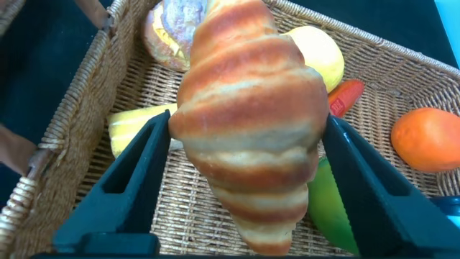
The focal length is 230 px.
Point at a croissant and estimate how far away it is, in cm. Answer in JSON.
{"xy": [249, 139], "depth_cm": 10.1}
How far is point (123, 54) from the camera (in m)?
0.20
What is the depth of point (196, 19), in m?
0.21
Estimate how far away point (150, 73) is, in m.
0.24
